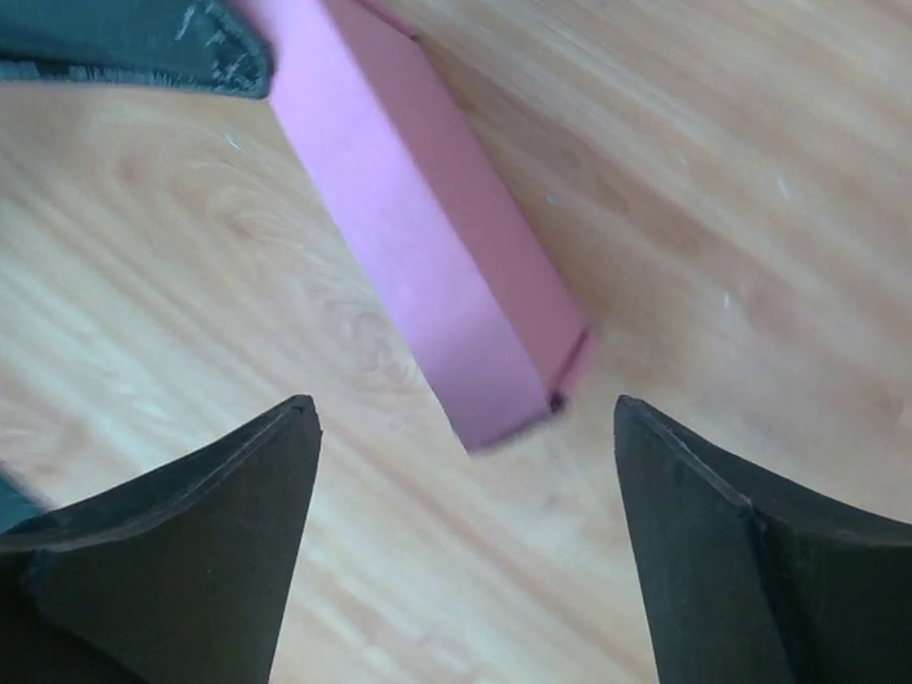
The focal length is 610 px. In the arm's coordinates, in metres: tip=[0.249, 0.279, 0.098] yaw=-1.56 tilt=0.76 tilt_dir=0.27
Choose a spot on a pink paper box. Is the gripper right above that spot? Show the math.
Pink paper box: at (421, 205)
Going straight down, the gripper lands at: (442, 412)
Gap right in the image ≈ -0.003 m
Gap up in the image ≈ 0.049 m
Image right, in the arm's axes = (cos(yaw), sin(yaw)) = (cos(-1.56), sin(-1.56)) = (0.011, -1.000)
Image up, in the arm's axes = (-sin(yaw), cos(yaw)) = (1.000, 0.011)
Move = gap right × image right + gap up × image up = -0.003 × (0.011, -1.000) + 0.049 × (1.000, 0.011) = (0.049, 0.004) m
Goal = tip + move = (0.249, 0.279) + (0.049, 0.004) = (0.298, 0.283) m
Length of the move = √(0.049² + 0.004²) = 0.049 m
Lined up (within 0.02 m)? 0.049 ≥ 0.02, so no
